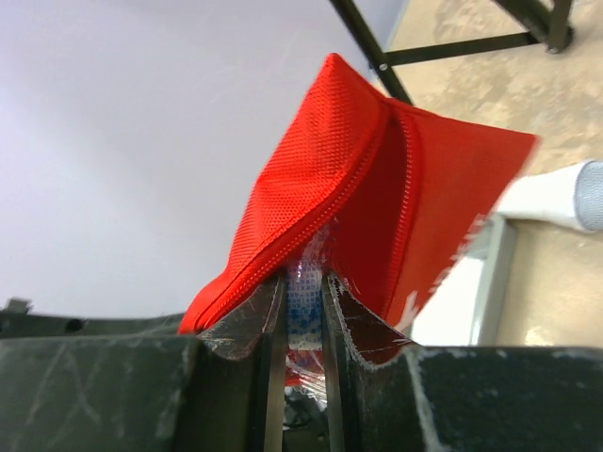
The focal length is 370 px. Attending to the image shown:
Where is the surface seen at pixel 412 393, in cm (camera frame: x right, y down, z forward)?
(0.9, 1.4, 3.2)

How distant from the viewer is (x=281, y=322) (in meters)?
0.098

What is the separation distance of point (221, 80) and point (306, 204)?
0.466 m

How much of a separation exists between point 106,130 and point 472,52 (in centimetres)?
44.1

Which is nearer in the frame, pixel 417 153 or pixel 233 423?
pixel 233 423

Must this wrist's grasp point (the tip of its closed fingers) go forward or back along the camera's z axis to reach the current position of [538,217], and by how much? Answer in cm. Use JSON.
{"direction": "forward", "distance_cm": 12.2}

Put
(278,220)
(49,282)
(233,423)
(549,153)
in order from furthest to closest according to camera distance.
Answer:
(49,282) > (549,153) > (278,220) > (233,423)

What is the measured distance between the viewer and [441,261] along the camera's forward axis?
0.490 feet

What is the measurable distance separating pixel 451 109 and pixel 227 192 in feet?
1.131

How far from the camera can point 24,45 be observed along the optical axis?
419 mm

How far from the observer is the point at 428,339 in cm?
33.9

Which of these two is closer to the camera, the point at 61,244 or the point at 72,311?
the point at 61,244

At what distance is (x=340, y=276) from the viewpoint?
0.133 m

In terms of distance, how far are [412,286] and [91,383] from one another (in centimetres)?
12.7

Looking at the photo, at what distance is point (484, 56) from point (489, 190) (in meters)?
0.301

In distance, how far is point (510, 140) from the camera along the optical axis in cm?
14.4

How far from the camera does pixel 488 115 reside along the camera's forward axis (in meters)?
0.359

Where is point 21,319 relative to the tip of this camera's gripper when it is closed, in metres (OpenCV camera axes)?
(-0.131, 0.022, 0.019)

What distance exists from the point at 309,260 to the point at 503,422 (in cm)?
9.7

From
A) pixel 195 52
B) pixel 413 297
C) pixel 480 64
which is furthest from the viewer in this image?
pixel 195 52

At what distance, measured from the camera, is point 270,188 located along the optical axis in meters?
0.123

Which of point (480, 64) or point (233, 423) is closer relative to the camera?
point (233, 423)

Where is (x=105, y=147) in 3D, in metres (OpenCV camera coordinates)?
(-0.273, -0.113, 0.492)

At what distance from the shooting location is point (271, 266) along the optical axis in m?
0.118

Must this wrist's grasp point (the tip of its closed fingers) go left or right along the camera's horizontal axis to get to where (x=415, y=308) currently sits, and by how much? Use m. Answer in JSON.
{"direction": "right", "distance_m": 0.046}

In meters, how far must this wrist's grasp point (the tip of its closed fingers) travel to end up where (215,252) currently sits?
0.493

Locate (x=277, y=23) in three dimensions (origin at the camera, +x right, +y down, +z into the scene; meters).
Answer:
(-0.044, -0.290, 0.511)
